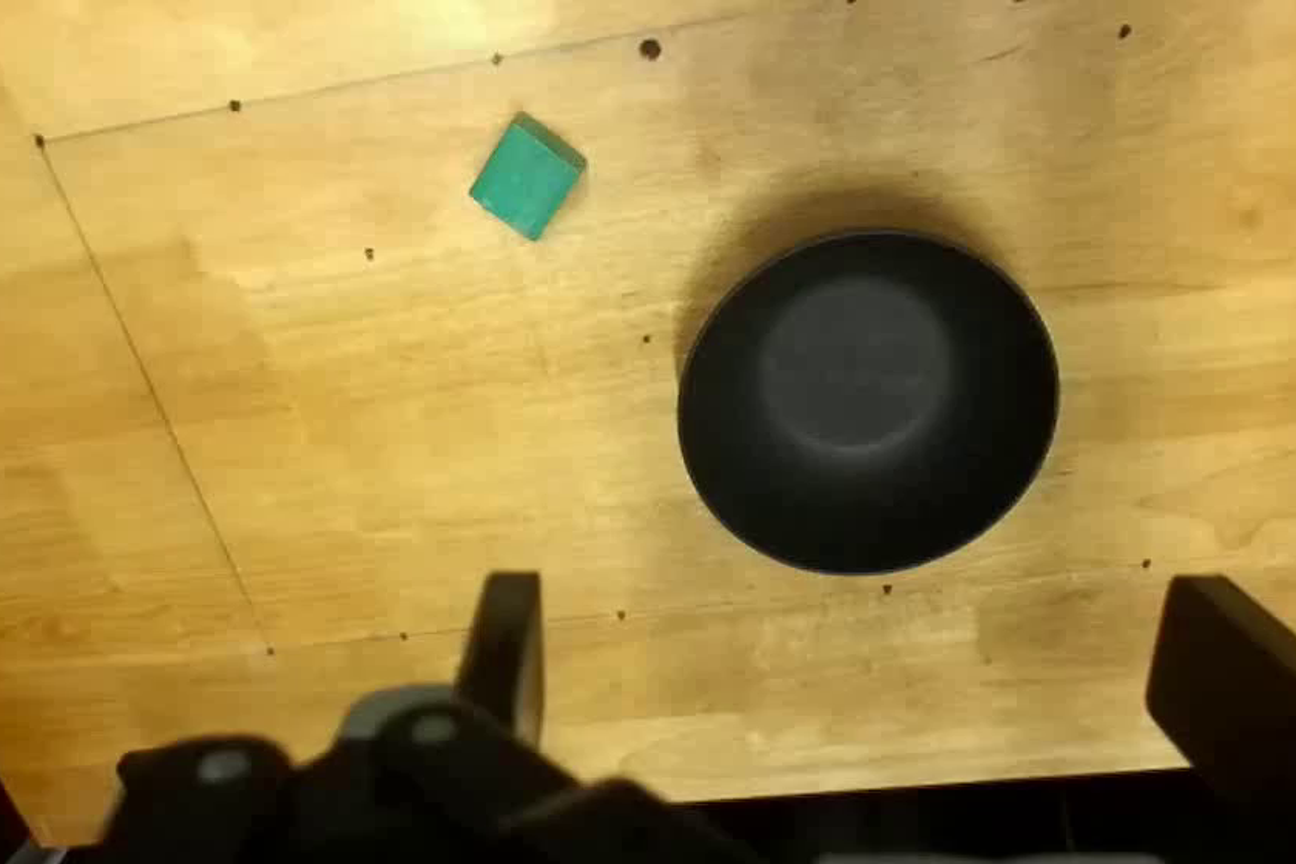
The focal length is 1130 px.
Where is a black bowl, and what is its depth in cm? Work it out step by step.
Location: (869, 380)
Edge pixels: (679, 402), (1056, 402)
Size in the image = 1056 - 679 = 377 px
Real size ~ 14.3 cm
Distance = focal length * real size / size in the image = 1130 * 14.3 / 377 = 42.9 cm
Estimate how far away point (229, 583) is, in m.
0.549
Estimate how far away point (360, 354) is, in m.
0.481
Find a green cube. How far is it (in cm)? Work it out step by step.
Location: (533, 167)
Edge pixels: (499, 217), (555, 136)
Size in the image = sqrt((555 - 499)**2 + (217 - 136)**2) = 98 px
Real size ~ 3.6 cm
Distance = focal length * real size / size in the image = 1130 * 3.6 / 98 = 41.5 cm
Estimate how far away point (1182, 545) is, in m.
0.502
